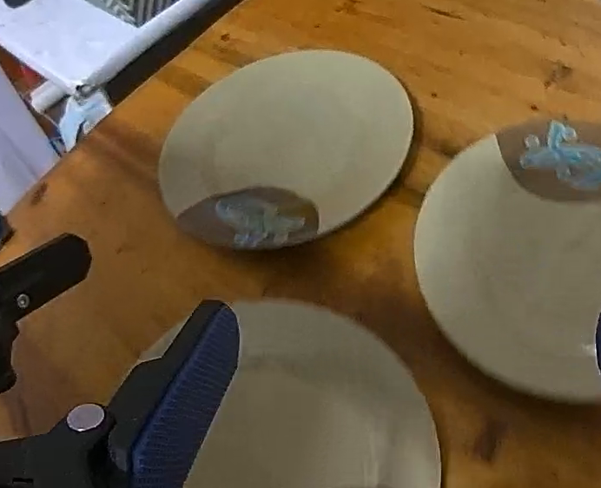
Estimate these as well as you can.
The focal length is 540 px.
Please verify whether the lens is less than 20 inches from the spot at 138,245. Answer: yes
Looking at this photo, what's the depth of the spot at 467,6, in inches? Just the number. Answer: 13.9
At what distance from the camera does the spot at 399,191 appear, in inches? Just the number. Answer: 11.0
